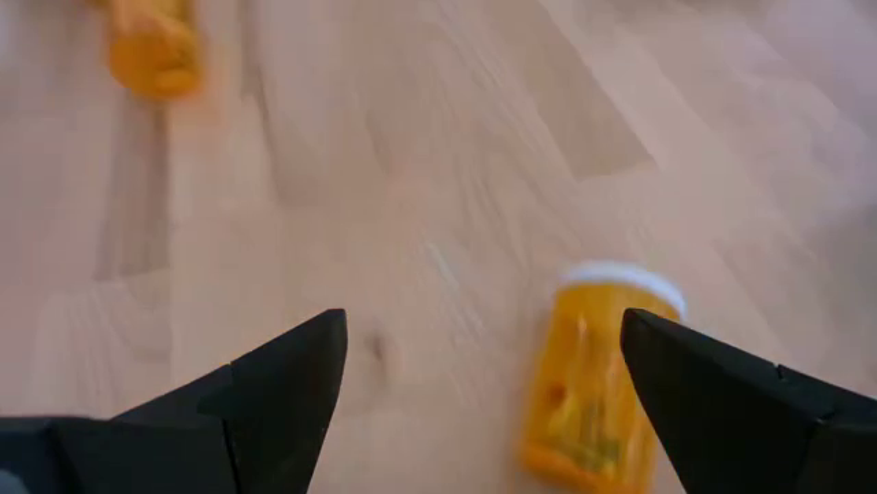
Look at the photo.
To land the fingertips on the bottle @ x=154, y=34, translate the gripper 14 centimeters to the left, 8 centimeters up and 13 centimeters forward.
